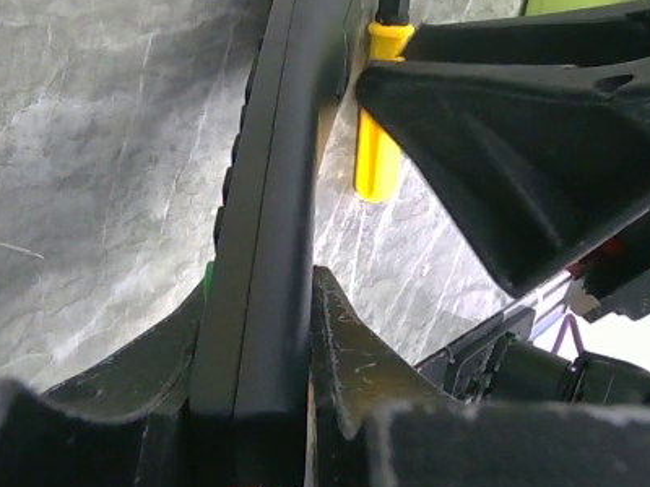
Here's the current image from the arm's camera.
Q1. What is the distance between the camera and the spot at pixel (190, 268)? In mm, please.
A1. Approximately 226 millimetres.

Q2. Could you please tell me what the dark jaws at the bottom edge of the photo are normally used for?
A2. They are normally used for gripping and holding objects.

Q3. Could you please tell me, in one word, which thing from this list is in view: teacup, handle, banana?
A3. Handle

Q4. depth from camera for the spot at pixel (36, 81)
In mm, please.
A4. Its depth is about 155 millimetres.

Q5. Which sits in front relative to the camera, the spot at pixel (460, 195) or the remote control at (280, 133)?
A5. The remote control at (280, 133), by the look of it.

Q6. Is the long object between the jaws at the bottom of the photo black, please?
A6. Yes, the long object between the jaws is black.

